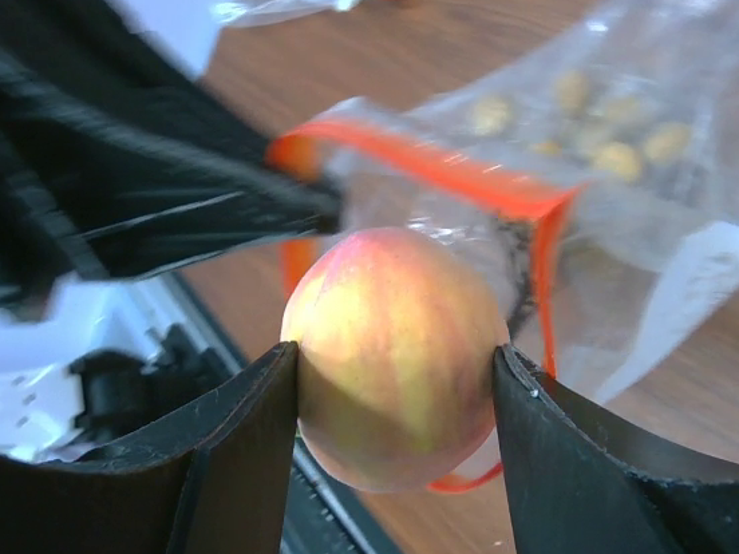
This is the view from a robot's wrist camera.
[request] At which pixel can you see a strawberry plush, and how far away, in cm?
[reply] no strawberry plush in this image
